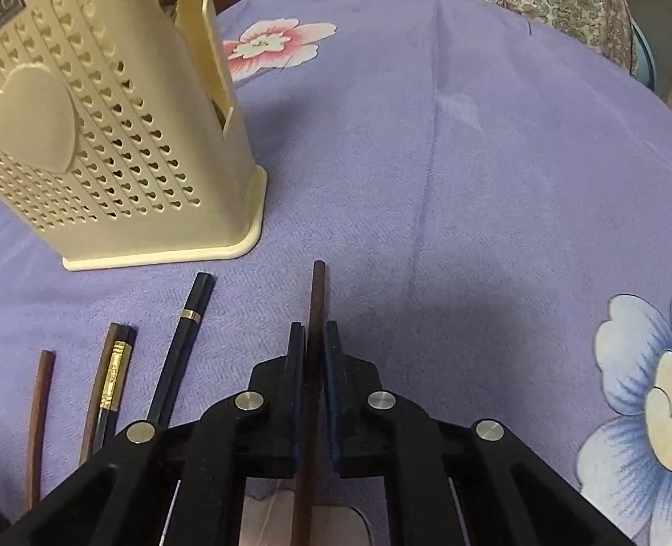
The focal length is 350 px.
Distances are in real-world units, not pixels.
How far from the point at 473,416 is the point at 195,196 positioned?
5.25 inches

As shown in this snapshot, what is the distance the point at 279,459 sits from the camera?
0.068 metres

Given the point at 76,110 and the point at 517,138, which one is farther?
the point at 517,138

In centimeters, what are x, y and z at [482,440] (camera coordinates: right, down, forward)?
(3.4, 3.9, 6.9)

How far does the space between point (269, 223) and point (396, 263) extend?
6.4 centimetres

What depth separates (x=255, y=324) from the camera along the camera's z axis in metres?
0.141

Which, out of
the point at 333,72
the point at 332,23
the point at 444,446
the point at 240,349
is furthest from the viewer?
the point at 332,23

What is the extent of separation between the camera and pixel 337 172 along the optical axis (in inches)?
7.12

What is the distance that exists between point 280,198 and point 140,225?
0.236 feet

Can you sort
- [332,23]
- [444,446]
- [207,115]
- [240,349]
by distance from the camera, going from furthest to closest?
1. [332,23]
2. [240,349]
3. [207,115]
4. [444,446]

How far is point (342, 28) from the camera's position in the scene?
11.45 inches

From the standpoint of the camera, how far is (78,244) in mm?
151

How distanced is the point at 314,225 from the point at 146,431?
0.119 metres

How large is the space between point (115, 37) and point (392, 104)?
18.0 centimetres

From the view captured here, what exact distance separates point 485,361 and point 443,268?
0.043 m

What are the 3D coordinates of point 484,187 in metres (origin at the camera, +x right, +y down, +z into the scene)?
(0.077, -0.042, 0.165)

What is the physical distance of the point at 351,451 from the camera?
71 mm

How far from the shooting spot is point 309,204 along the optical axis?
171 mm

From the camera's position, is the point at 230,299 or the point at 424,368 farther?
the point at 230,299

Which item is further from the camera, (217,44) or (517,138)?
(517,138)

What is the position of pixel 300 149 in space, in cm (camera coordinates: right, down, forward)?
(-2.0, -7.2, 19.5)

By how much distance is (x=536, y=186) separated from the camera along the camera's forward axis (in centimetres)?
16.2

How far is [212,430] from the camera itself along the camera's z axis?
6.9 cm
